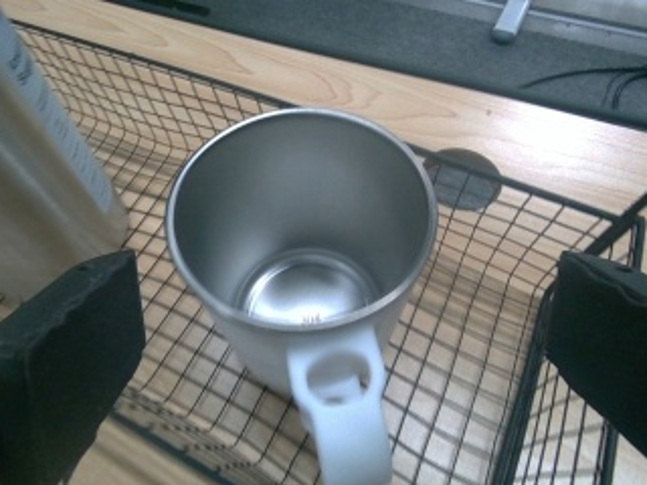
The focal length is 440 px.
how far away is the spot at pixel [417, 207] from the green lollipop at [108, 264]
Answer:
I'd need a view that shows the green lollipop, and this one doesn't.
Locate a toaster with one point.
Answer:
I can't tell, because I don't see any toaster.
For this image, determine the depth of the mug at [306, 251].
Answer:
21.2 centimeters
